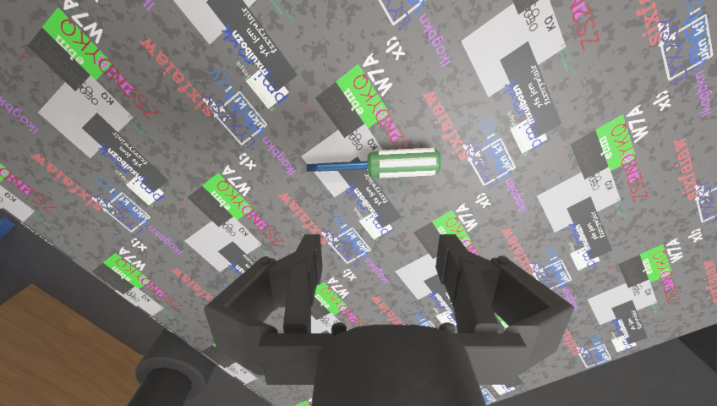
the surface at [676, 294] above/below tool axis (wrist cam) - 0.15 m down
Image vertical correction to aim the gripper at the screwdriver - up
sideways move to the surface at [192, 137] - 0.16 m to the left
